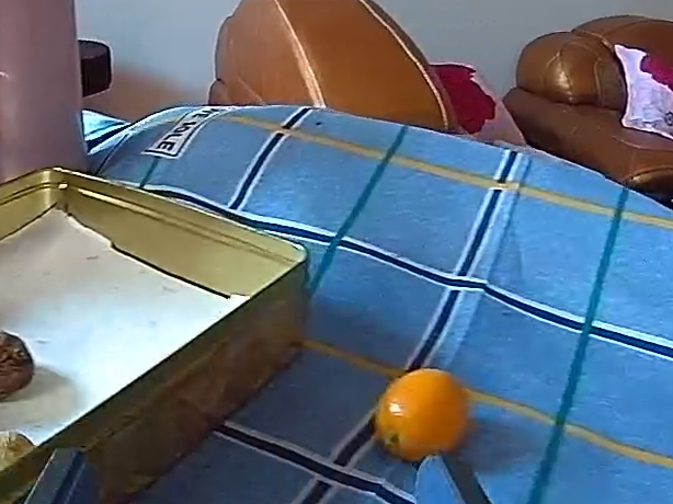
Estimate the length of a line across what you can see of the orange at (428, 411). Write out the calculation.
Real size ≈ 3.9 cm
Edges: (375, 427), (466, 400)
Size in the image = √((466 - 375)² + (427 - 400)²) = 95 px
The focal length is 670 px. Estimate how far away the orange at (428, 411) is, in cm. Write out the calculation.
Depth = focal length × real size / size in the image = 670 × 3.9 / 95 = 27.5 cm
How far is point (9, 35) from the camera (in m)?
0.403
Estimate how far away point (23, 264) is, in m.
0.380
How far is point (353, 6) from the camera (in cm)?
139.3
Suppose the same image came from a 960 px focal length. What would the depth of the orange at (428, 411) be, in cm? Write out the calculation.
Depth = focal length × real size / size in the image = 960 × 3.9 / 95 = 39.4 cm
